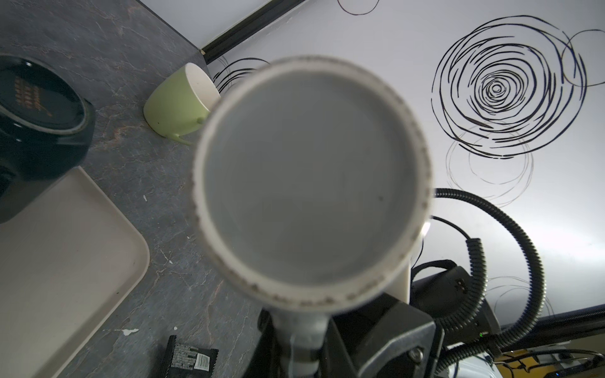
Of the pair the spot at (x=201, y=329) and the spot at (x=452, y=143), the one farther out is the spot at (x=452, y=143).
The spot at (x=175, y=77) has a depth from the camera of 31.1 cm.
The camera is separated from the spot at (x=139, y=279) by 23.4 cm.
